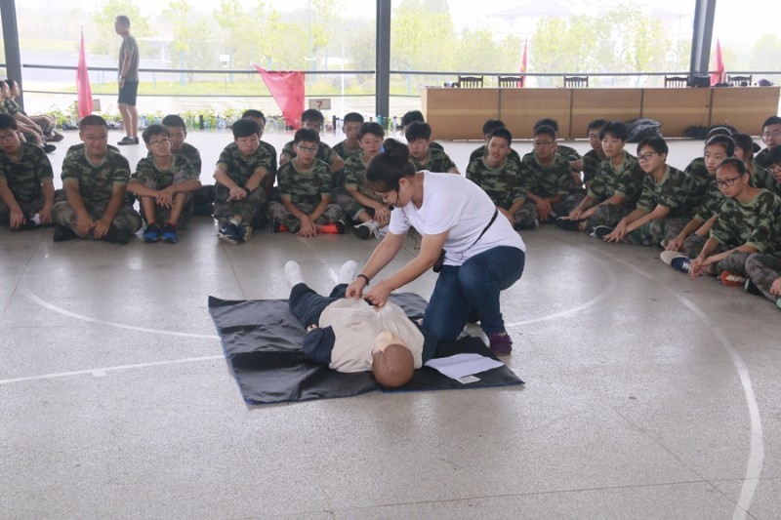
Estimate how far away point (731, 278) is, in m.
5.10
